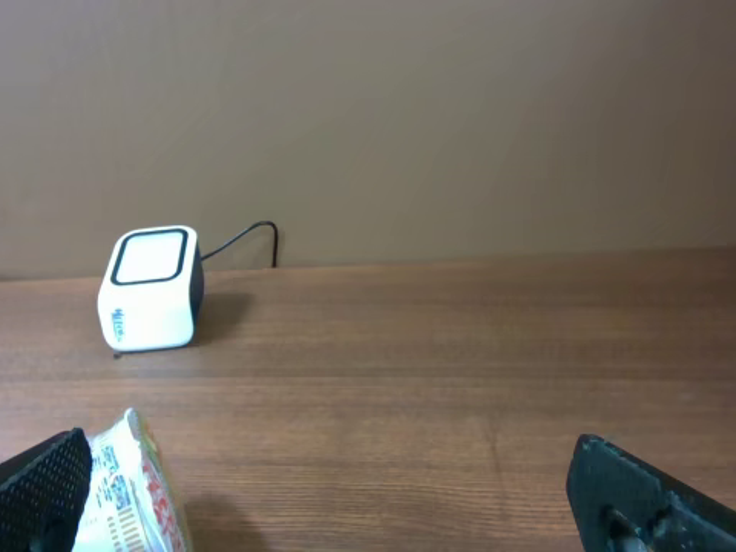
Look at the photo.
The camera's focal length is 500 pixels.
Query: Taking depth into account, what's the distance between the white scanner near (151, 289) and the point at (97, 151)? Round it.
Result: 23cm
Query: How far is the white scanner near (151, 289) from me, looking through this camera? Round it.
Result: 46cm
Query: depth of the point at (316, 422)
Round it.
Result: 37cm
